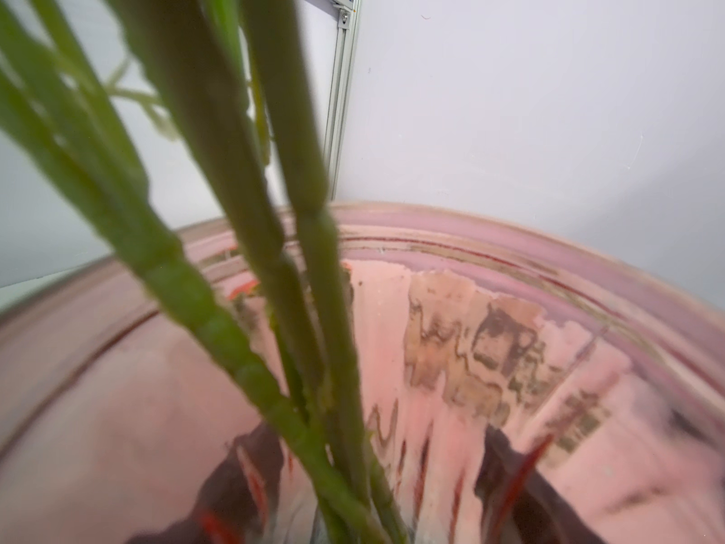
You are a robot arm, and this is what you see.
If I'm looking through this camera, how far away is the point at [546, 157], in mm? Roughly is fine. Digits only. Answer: 562
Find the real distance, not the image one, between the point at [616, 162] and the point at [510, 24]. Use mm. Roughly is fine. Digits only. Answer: 303
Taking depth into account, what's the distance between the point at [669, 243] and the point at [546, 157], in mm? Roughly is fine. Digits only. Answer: 252
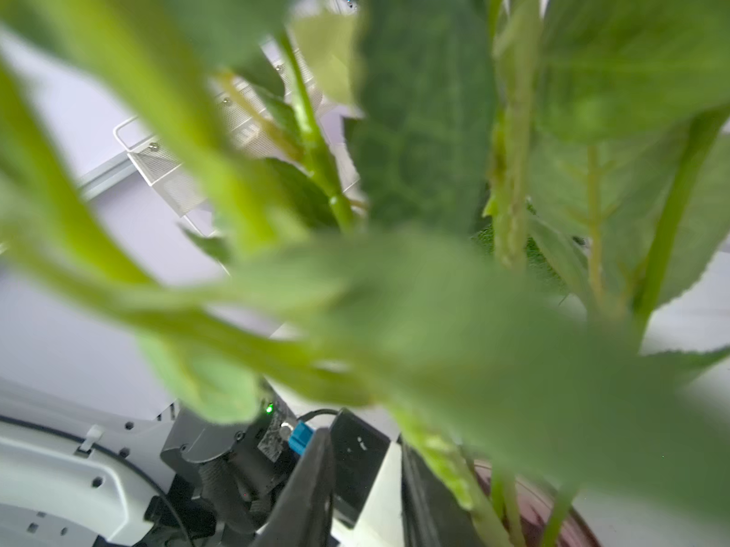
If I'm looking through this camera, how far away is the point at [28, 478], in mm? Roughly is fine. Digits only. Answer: 194
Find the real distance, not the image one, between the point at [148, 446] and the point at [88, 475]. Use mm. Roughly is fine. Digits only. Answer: 33
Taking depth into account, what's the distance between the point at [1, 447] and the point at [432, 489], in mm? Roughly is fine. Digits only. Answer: 267
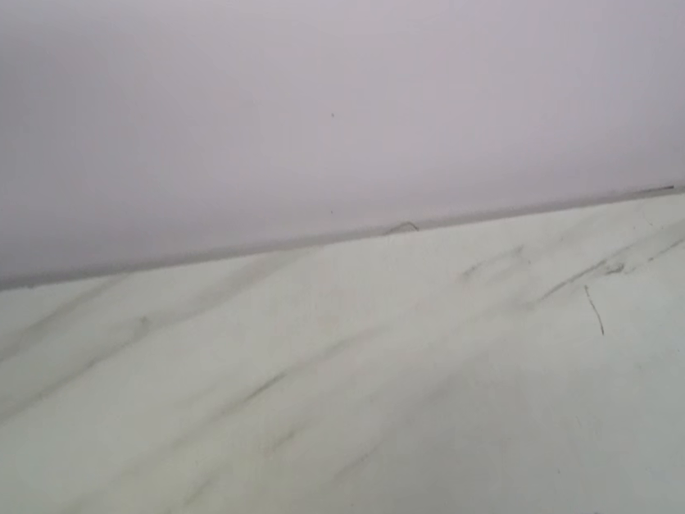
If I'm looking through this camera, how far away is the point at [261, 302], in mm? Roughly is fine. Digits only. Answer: 385
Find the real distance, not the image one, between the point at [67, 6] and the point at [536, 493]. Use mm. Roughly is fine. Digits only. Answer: 375
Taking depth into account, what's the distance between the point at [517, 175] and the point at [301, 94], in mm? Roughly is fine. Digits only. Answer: 185
